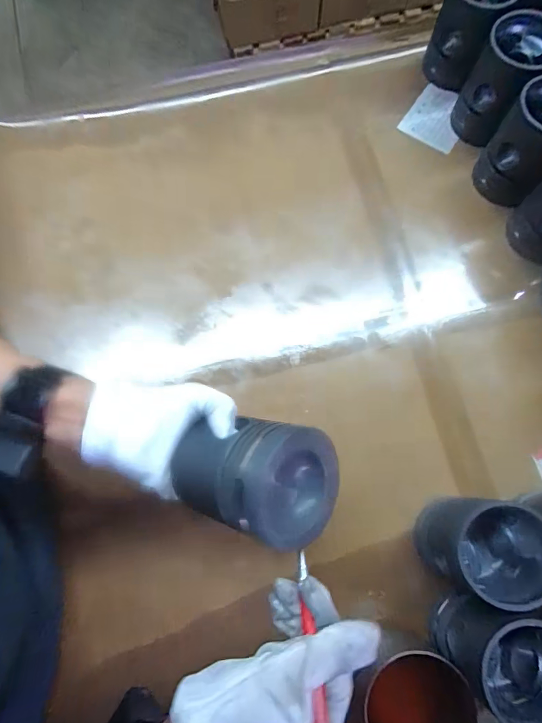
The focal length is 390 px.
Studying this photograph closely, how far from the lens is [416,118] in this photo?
628 mm

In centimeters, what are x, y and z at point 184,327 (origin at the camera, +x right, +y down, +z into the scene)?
(-11.6, -4.1, 51.7)

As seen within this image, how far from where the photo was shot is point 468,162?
611 mm

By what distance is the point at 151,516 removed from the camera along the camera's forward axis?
1.454 ft

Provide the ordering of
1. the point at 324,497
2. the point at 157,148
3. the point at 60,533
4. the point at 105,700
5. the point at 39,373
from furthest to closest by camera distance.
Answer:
1. the point at 157,148
2. the point at 60,533
3. the point at 105,700
4. the point at 39,373
5. the point at 324,497

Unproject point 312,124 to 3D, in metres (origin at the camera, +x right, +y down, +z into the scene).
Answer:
(0.063, -0.355, 0.630)

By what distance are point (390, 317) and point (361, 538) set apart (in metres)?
0.277

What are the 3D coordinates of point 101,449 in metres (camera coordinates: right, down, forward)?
(-0.136, 0.072, 0.301)

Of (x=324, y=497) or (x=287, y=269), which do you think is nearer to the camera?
(x=324, y=497)

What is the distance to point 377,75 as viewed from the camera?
2.157ft

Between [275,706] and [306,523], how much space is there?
0.110m

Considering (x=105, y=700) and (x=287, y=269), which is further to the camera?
(x=287, y=269)

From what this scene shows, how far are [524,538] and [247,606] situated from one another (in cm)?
29.6

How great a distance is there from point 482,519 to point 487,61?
1.874ft

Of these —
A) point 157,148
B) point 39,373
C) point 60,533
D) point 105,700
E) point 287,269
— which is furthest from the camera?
point 157,148

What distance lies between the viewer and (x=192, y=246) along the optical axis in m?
0.552

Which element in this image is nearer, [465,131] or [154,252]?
[154,252]

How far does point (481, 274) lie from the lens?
21.50 inches

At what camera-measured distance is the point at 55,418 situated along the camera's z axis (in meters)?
0.310

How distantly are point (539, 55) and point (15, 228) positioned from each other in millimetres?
735

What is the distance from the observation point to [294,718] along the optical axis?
0.203 metres

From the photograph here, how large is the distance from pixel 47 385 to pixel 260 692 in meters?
0.269

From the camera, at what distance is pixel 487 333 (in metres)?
0.502
